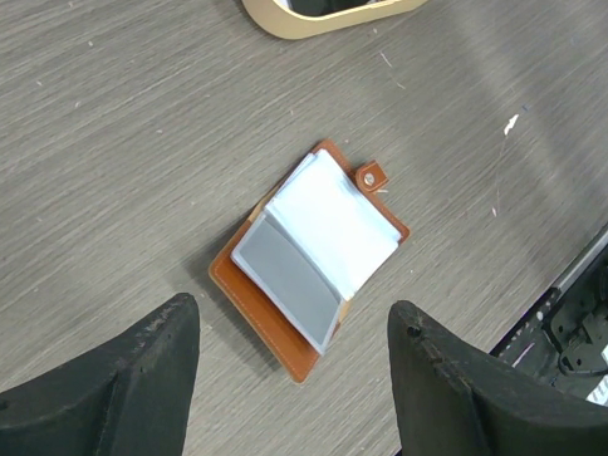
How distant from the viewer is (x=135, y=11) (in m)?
0.37

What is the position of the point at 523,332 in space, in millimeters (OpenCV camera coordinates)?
(203, 97, 500)

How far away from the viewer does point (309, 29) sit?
401 millimetres

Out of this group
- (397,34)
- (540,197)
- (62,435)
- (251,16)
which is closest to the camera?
(62,435)

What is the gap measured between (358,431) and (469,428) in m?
0.36

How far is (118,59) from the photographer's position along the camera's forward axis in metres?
0.36

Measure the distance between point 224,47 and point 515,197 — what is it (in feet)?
0.99

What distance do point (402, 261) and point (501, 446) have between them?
38.9 cm

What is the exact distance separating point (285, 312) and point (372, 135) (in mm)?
176

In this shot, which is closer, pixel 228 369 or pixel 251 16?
pixel 228 369

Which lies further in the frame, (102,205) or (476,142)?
(476,142)

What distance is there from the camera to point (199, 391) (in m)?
0.36

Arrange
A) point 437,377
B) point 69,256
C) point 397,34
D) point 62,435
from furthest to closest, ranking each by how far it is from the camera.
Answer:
point 397,34 → point 69,256 → point 437,377 → point 62,435

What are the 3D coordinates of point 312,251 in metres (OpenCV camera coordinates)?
(0.006, 0.018, 0.398)

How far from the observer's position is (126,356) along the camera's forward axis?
9.6 cm

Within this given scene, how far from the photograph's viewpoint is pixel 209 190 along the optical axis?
379 millimetres

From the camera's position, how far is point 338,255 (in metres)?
0.41

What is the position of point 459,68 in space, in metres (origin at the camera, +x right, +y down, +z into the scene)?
(0.142, -0.146, 0.499)

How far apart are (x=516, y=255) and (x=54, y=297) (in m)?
0.40

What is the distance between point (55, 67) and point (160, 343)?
0.30 metres

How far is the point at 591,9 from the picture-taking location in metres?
0.60

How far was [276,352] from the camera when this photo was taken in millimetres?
351

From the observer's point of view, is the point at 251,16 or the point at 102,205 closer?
the point at 102,205
